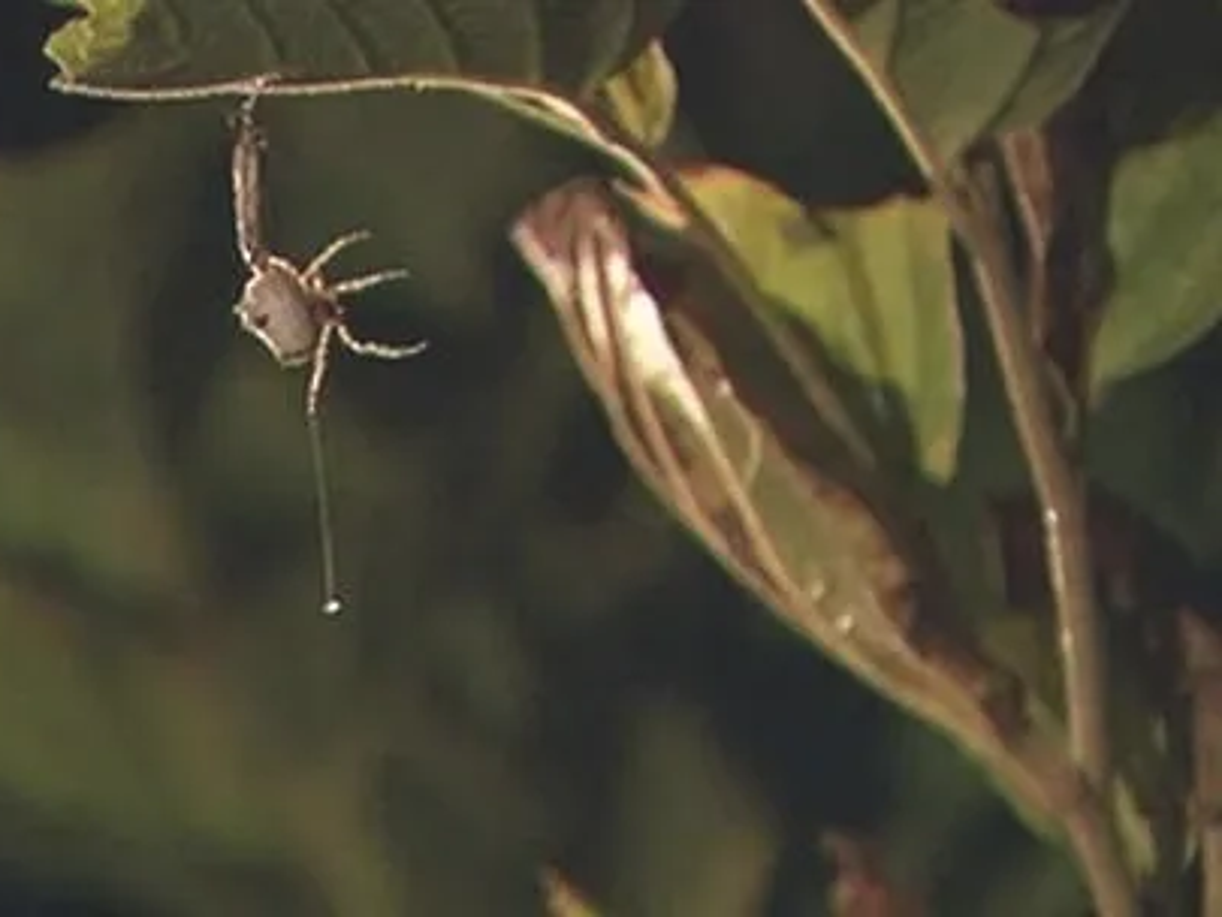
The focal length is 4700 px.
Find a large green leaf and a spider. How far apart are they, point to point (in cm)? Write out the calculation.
Large green leaf: at (861, 303), depth ≈ 42.2 cm
Spider: at (291, 288), depth ≈ 42.1 cm
Gap across the image ≈ 5.1 cm
Depth gap = 42.2 − 42.1 = 0.1 cm
Straight-line distance = √(gap across the image² + depth gap²) = √(5.1² + 0.1²) = 5.1 cm
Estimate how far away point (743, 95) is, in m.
0.526
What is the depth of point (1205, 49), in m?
0.421
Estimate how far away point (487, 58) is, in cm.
37.6
